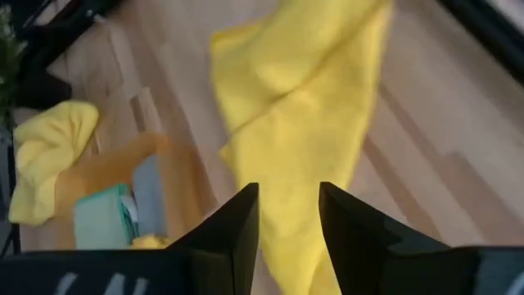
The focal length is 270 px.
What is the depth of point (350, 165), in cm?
27.3
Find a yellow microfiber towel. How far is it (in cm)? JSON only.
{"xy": [51, 136], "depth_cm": 42.7}
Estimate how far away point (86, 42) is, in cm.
52.3
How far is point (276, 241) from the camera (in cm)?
26.8
